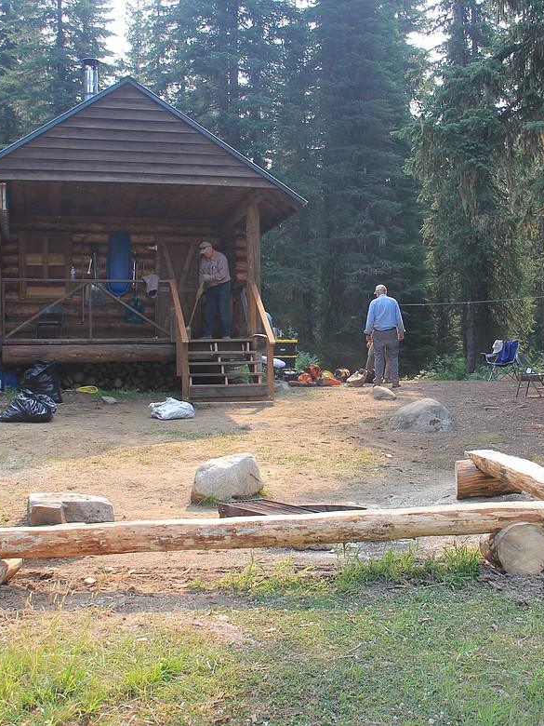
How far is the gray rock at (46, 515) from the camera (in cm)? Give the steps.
Opposite edges: (27, 515), (64, 512)
Physical size: about 24.3 cm
Apparent size = sqrt((64 - 27)^2 + (515 - 512)^2) = 37 px
Focal length: about 790 px
Distance from the camera = focal length * physical size / apparent size = 790 * 24.3 / 37 = 518.8 cm
